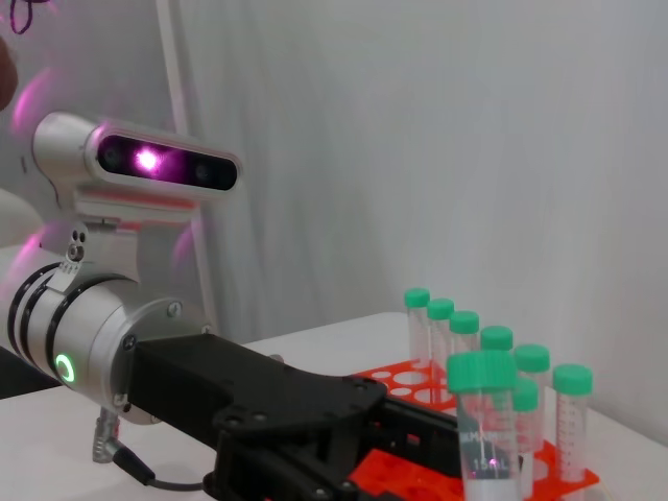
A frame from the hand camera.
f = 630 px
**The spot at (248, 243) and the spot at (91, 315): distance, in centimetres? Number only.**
104.8

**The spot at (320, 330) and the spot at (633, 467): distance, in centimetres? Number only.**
38.5

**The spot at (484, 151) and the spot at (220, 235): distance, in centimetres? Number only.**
93.3

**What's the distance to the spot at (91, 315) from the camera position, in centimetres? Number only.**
26.1

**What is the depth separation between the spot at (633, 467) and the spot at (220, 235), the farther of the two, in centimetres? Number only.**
97.5

